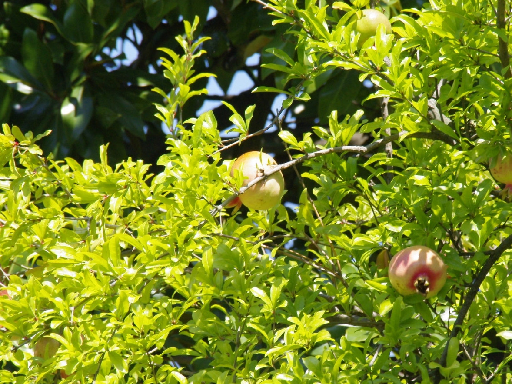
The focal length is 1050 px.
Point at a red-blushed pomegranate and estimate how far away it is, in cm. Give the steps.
Position in the image: (417, 272)
Opposite edges: (389, 268), (446, 274)
Apparent span = √((446 − 389)² + (274 − 268)²) = 57 px
Real span ≈ 7.8 cm
Depth = focal length × real span / apparent span = 1050 × 7.8 / 57 = 143.7 cm
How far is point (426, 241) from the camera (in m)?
1.465
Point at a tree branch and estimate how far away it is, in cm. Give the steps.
Position in the image: (331, 150)
Opposite edges: (215, 207), (443, 133)
Apparent span = √((443 − 215)² + (207 − 133)²) = 240 px
Real span ≈ 34.2 cm
Depth = focal length × real span / apparent span = 1050 × 34.2 / 240 = 149.6 cm
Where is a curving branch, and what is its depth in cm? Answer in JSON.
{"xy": [490, 264], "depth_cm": 146.8}
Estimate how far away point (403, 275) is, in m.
1.414
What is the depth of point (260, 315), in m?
1.520
